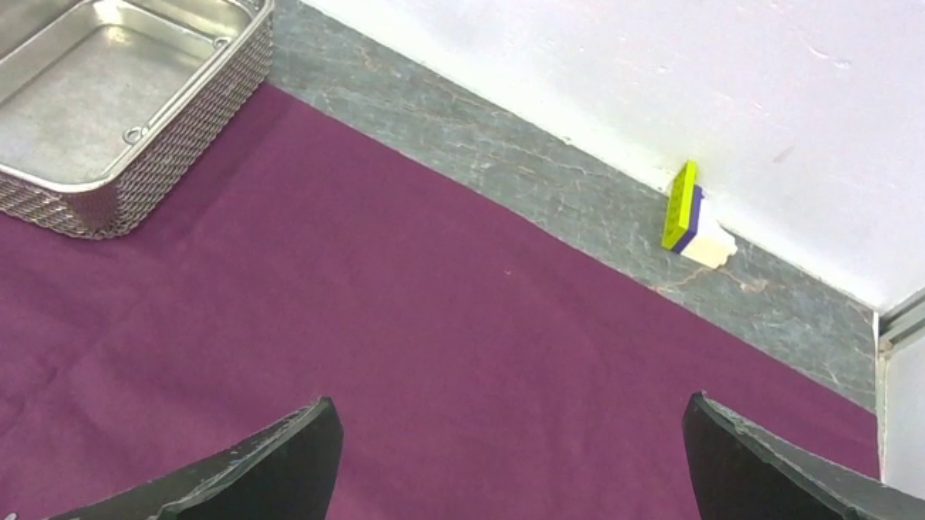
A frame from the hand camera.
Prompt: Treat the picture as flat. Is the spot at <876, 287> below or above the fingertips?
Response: Above.

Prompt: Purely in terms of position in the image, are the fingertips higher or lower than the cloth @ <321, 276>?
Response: Lower.

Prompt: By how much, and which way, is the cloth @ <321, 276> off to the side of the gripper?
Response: Left by 14.1 cm.

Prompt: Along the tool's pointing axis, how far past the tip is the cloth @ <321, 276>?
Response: 23.9 cm.

